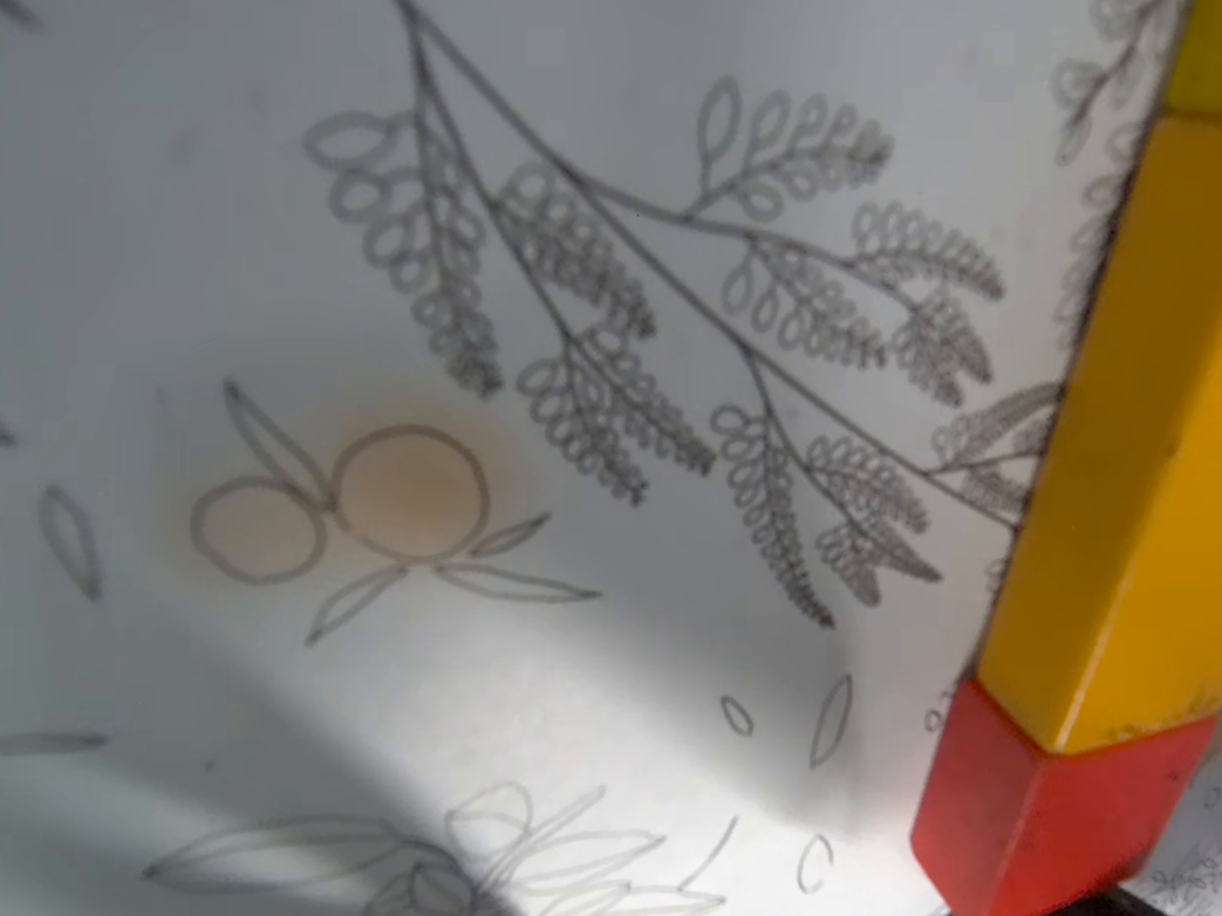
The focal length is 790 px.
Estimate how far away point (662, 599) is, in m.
0.076
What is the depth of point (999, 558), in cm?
9.2
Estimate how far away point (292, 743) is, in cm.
6.8
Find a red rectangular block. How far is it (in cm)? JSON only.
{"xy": [1032, 828], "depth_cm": 9.5}
